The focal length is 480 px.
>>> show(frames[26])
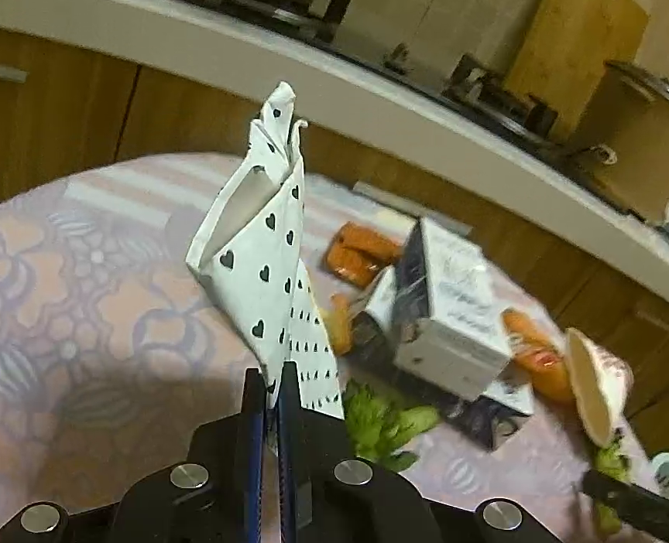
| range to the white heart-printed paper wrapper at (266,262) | 11.1 cm |
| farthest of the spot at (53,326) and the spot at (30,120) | the spot at (30,120) |
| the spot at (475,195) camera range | 48.9 cm |
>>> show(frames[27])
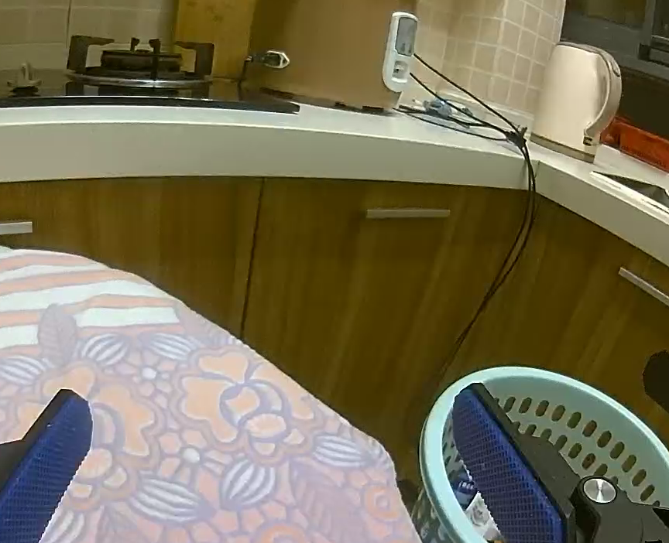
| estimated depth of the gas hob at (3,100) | 35.7 cm |
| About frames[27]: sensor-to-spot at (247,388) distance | 27.9 cm |
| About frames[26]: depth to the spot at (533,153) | 55.0 cm |
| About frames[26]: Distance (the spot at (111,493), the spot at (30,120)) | 38.5 cm |
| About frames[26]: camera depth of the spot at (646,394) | 79.8 cm |
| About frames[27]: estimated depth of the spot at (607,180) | 66.2 cm |
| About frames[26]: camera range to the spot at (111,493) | 15.5 cm |
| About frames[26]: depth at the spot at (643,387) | 78.1 cm |
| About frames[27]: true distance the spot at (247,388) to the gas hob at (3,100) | 36.5 cm |
